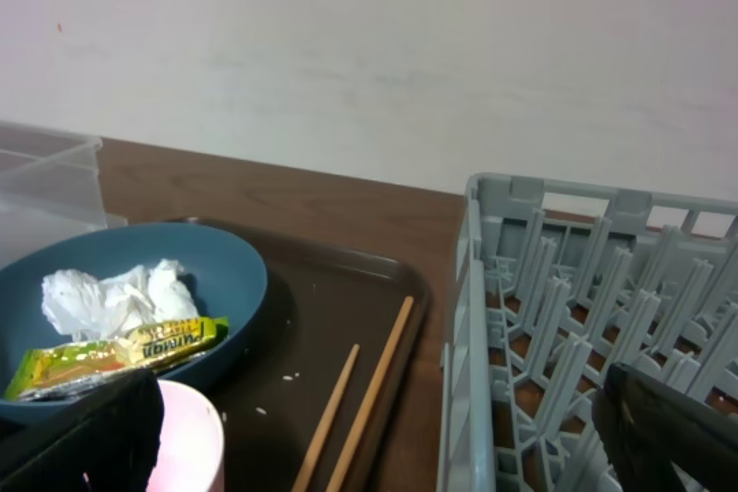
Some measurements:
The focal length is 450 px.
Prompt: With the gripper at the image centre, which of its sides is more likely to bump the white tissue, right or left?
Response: Left.

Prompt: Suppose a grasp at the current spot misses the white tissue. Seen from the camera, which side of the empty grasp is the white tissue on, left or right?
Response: Left.

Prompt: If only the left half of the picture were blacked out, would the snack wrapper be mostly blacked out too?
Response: Yes.

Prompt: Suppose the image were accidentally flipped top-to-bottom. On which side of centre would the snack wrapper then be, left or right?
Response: Left.

